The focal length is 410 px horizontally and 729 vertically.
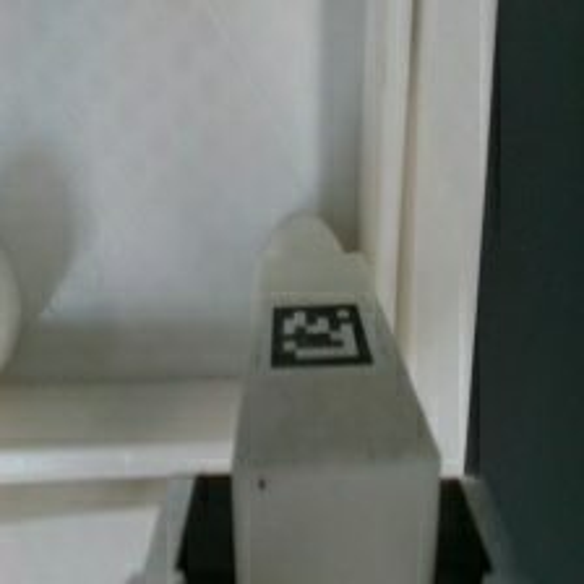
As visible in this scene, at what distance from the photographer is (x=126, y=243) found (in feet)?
0.469

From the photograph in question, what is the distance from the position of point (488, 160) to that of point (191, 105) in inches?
4.12

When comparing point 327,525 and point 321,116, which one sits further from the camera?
point 321,116

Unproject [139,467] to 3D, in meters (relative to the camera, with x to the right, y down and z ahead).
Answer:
(-0.051, 0.033, 0.134)

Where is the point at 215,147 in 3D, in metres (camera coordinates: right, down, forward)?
(-0.027, -0.027, 0.139)

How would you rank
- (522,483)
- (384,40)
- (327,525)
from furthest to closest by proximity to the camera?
(522,483)
(384,40)
(327,525)

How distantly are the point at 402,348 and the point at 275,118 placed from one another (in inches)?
2.35

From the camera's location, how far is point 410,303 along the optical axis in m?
0.125

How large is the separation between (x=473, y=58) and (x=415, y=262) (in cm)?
3.5

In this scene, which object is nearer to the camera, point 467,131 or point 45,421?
point 467,131

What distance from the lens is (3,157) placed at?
13.5 cm

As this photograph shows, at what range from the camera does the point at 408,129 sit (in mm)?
116

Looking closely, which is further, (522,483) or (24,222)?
(522,483)

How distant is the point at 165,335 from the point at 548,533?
0.552 ft

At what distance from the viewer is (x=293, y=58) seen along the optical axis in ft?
0.446

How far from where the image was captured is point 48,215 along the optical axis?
0.139 meters

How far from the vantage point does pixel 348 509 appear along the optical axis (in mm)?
62

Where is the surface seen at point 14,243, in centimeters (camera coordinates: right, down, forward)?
(-9.6, -0.8, 14.0)

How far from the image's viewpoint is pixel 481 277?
15.6cm

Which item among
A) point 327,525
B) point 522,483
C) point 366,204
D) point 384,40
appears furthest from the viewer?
point 522,483

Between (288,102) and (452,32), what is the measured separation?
0.171 feet

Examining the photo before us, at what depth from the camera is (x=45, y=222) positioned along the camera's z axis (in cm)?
14.0

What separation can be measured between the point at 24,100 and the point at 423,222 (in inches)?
5.01
